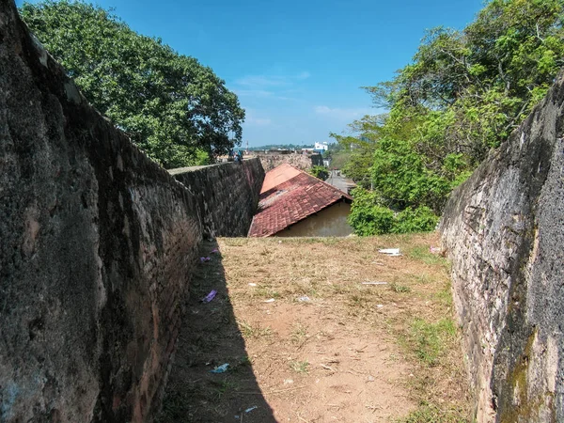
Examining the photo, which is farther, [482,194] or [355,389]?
[482,194]

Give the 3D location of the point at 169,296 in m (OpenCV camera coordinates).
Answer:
(-1.03, 0.78, 3.21)

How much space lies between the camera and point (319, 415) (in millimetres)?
2566

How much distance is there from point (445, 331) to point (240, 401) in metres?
2.08

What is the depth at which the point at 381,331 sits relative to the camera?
3555 millimetres

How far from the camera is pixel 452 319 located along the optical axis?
364 cm

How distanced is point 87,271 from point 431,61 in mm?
13553

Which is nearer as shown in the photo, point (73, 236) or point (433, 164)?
point (73, 236)

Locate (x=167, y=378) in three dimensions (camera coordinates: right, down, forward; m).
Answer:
(-0.90, 1.31, 2.76)

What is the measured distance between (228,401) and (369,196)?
7.08m

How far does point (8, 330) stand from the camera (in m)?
1.13

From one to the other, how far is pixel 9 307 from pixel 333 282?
400 centimetres

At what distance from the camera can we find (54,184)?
4.83 ft

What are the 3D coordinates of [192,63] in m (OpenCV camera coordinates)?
(-4.50, -7.43, 17.56)

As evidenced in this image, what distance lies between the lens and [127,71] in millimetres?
13562

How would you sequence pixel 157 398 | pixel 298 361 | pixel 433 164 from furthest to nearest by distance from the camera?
1. pixel 433 164
2. pixel 298 361
3. pixel 157 398

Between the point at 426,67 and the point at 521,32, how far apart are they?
2912 millimetres

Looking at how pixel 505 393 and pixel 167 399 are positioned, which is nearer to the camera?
pixel 505 393

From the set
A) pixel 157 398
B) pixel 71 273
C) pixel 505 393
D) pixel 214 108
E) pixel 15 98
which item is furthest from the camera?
pixel 214 108

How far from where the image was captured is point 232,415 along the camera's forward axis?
2.53 meters

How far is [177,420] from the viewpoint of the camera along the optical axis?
2.41 metres

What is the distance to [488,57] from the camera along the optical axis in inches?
446

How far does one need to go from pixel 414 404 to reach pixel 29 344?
249 cm
